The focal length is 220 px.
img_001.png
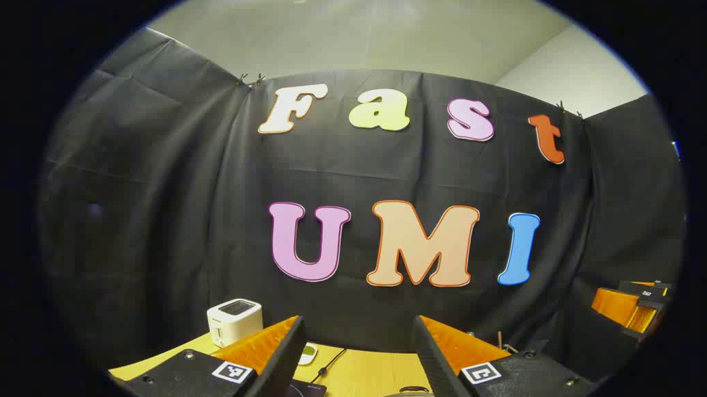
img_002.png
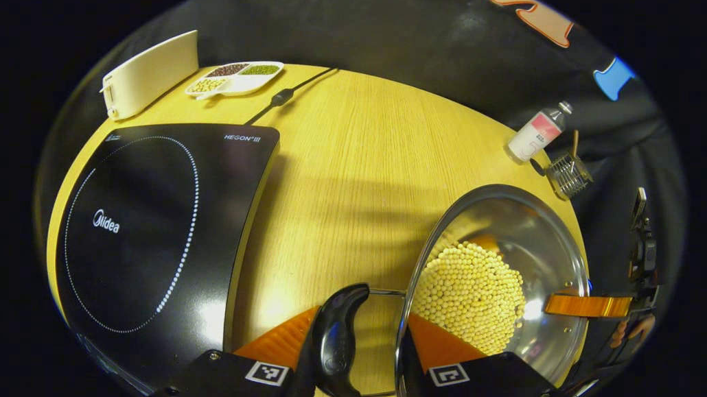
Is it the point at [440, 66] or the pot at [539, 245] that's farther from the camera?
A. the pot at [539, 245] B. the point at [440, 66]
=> B. the point at [440, 66]
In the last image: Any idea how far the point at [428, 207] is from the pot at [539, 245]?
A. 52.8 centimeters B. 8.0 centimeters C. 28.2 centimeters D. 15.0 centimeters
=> D. 15.0 centimeters
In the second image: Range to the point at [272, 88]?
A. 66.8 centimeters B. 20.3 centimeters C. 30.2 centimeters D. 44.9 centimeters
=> C. 30.2 centimeters
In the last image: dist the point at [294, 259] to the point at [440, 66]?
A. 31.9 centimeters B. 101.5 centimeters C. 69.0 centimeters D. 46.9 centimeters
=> D. 46.9 centimeters
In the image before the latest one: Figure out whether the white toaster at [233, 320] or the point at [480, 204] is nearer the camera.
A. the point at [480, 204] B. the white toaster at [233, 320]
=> B. the white toaster at [233, 320]
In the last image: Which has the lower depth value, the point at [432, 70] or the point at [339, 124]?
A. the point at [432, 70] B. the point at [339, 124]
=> B. the point at [339, 124]
